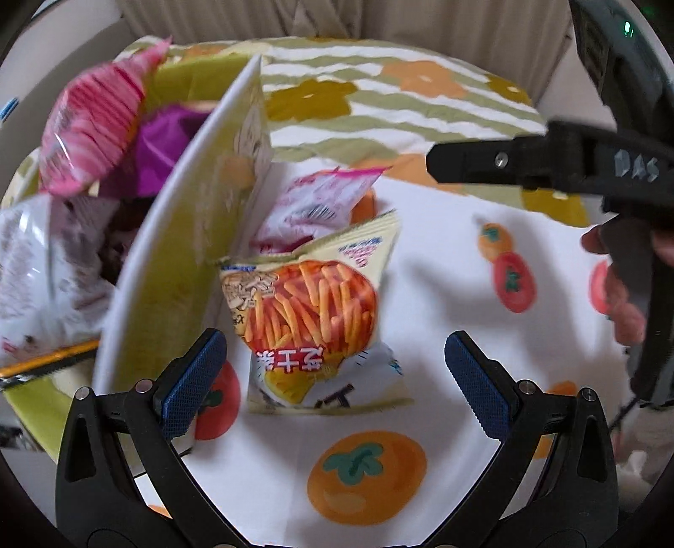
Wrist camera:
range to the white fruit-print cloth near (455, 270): 21.2cm.
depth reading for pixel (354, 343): 12.1cm.
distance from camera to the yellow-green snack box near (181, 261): 12.7cm.
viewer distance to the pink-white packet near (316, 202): 17.7cm.
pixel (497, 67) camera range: 77.0cm.
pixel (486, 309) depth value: 19.7cm.
